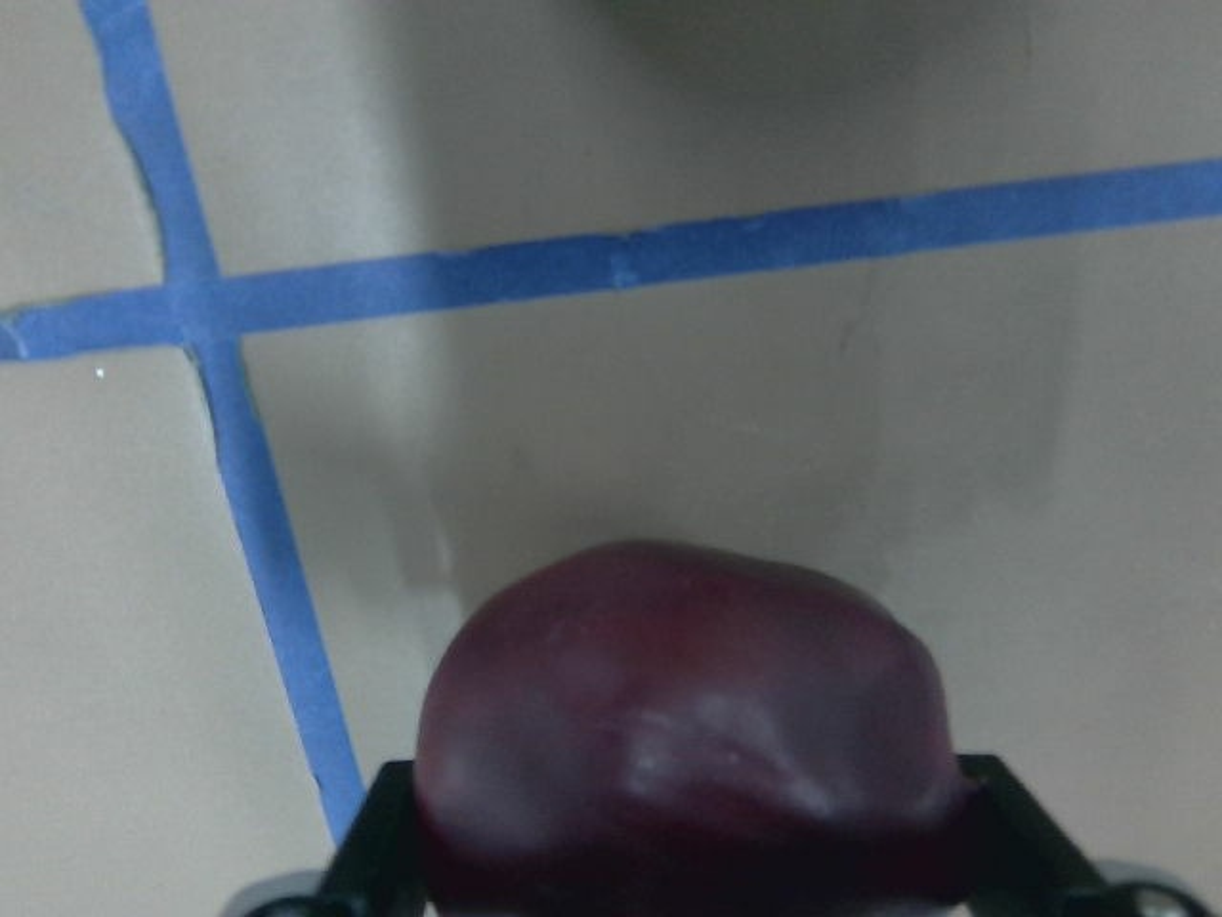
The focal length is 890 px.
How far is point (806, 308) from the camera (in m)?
0.157
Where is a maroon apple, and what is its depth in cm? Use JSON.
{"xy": [669, 730], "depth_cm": 12.5}
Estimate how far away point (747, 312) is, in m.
0.156
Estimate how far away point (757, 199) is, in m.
0.149
